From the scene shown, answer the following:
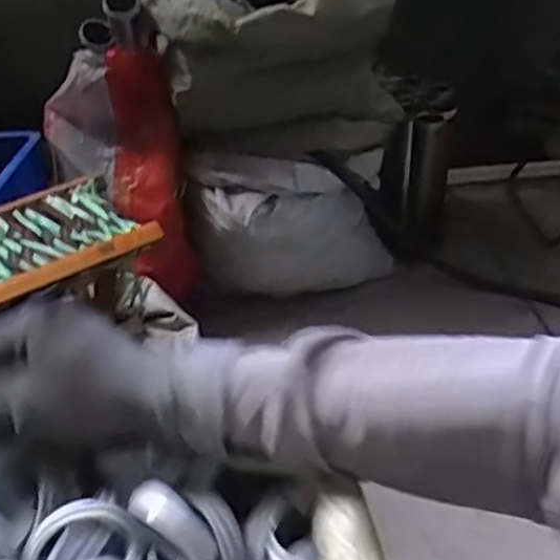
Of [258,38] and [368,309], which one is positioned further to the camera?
[368,309]

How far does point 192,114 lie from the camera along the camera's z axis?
4.075 ft

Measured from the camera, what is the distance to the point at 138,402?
38.0 cm

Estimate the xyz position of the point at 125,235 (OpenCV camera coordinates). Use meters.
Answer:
(-0.205, -0.059, 0.886)

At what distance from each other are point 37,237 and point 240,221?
0.501m

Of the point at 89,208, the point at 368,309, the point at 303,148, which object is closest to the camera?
the point at 89,208

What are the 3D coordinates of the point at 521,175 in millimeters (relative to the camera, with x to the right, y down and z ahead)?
(657, -284, 1833)

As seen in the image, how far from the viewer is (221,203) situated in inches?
51.88

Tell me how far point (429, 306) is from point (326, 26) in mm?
741

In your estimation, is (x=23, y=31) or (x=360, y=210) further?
(x=23, y=31)

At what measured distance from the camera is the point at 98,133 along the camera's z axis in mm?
1336

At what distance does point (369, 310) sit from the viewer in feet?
5.277

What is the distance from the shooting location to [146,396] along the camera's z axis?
380 millimetres

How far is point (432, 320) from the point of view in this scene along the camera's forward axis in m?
1.633

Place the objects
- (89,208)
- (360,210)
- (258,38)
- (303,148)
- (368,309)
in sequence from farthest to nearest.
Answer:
(368,309) → (360,210) → (303,148) → (258,38) → (89,208)

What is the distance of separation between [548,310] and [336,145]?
625 millimetres

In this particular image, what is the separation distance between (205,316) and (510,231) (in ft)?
2.474

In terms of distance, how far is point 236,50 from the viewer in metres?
1.137

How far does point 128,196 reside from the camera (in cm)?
131.0

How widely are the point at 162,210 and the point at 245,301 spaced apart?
28.6 cm

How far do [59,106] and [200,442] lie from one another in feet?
3.685

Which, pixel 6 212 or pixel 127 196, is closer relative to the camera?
pixel 6 212

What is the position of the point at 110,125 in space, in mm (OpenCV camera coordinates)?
(-329, -300, 1294)
